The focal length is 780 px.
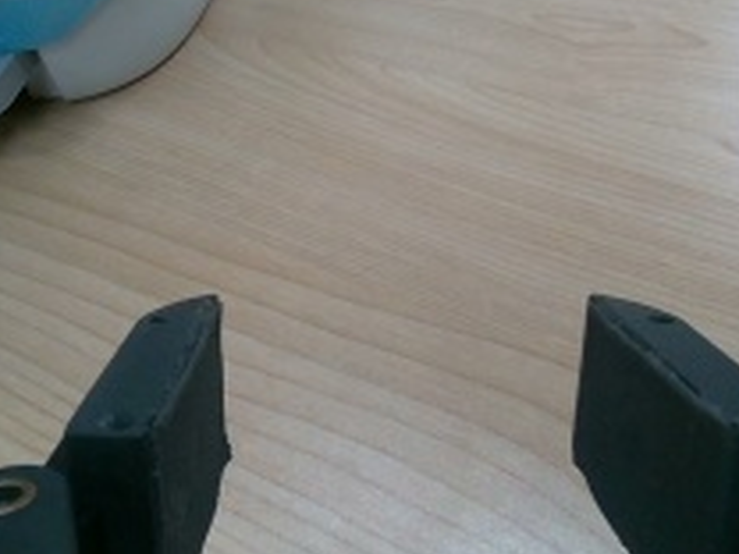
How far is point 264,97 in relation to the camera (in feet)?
0.928

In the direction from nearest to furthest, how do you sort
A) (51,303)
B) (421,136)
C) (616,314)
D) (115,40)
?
(616,314), (51,303), (421,136), (115,40)

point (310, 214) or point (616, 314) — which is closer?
point (616, 314)

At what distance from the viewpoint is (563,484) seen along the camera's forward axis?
17.7 cm

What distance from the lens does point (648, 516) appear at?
0.088 metres

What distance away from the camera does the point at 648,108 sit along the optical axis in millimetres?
258

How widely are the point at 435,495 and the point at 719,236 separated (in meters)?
0.111

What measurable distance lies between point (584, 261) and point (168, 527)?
0.555ft

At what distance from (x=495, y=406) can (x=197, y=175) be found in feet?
0.425

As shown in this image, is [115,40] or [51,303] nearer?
[51,303]

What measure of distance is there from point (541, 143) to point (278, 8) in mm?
134

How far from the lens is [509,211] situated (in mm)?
234

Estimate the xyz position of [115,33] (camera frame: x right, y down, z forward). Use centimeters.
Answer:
(-9.2, -8.8, 27.9)

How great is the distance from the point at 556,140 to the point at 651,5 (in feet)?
0.275

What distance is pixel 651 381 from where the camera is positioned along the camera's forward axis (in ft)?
0.286

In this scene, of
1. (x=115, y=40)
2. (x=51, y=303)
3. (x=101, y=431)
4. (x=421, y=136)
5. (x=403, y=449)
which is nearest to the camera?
(x=101, y=431)

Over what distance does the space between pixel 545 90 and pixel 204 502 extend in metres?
0.217

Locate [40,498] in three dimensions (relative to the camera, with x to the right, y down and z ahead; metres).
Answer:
(-0.029, 0.019, 0.065)

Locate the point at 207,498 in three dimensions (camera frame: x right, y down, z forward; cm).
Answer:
(-1.9, 2.6, 8.9)

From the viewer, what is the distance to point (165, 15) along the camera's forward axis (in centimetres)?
29.5

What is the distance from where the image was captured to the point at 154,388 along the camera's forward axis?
0.253ft

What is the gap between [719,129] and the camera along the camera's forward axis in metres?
0.248

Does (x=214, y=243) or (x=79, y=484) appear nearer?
(x=79, y=484)
